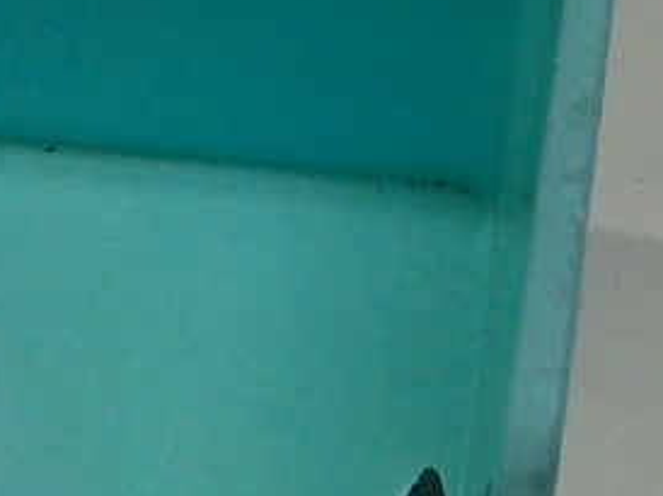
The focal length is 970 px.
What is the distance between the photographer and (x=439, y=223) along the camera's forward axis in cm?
17.7

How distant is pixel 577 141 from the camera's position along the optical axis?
0.221ft

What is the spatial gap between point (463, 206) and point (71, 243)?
73 mm

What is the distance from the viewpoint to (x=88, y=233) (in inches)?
7.22

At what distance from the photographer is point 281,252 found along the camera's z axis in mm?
177

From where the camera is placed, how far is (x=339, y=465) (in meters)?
0.161

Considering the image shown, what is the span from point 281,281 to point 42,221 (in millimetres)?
48

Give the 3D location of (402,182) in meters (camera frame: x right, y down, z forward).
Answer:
(0.013, -0.012, 0.180)

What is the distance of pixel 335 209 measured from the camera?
179 millimetres

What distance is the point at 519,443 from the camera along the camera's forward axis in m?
0.072

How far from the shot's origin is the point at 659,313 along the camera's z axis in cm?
17.1

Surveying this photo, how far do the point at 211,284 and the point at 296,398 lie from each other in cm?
2.7

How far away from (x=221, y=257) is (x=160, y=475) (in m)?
0.040

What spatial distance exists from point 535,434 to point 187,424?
10.4 cm

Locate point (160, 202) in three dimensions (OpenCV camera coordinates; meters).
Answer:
(-0.032, -0.008, 0.184)

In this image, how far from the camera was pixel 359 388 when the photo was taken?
0.544 ft

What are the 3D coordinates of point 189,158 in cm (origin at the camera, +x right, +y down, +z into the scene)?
(-2.7, -1.7, 18.7)

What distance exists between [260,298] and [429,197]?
36 mm
